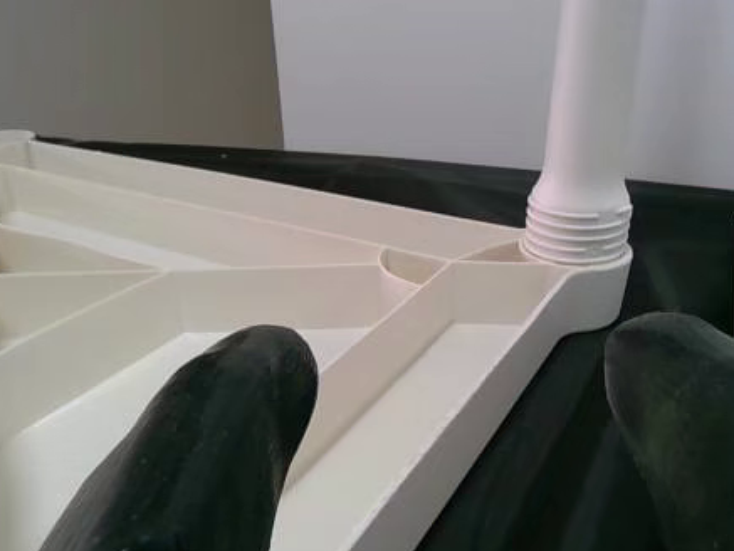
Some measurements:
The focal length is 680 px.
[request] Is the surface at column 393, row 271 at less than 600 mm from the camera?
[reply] Yes.
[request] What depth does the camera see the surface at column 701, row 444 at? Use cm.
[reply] Roughly 7.2 cm.
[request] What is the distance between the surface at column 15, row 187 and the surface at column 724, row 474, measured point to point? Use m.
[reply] Roughly 0.496 m.
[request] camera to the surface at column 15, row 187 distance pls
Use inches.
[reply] Roughly 18.6 in.
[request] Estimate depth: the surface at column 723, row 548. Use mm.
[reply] Roughly 67 mm.
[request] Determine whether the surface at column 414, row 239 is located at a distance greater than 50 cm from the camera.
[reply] No.
